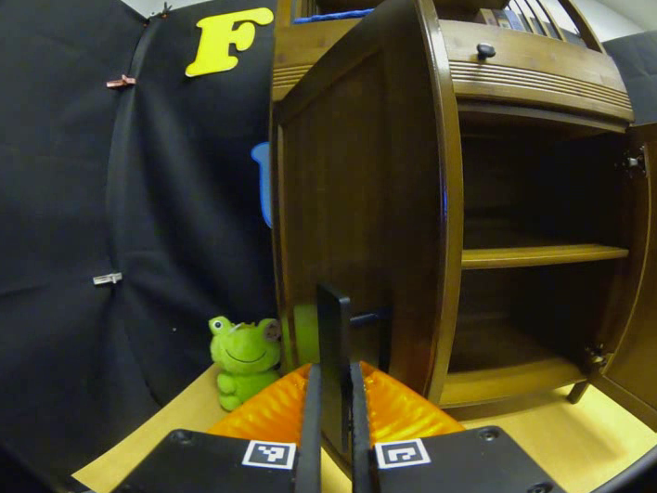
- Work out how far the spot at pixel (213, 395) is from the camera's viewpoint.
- about 558 mm
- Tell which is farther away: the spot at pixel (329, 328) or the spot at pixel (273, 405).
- the spot at pixel (329, 328)
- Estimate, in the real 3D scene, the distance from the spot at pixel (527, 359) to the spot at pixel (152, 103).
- about 1321 mm
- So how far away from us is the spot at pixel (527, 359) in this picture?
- about 488 mm
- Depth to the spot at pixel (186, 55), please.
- about 726 mm
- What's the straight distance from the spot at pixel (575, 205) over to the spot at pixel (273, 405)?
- about 688 mm
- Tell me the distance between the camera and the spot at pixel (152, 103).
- about 750 mm
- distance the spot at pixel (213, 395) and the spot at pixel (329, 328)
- about 605 mm
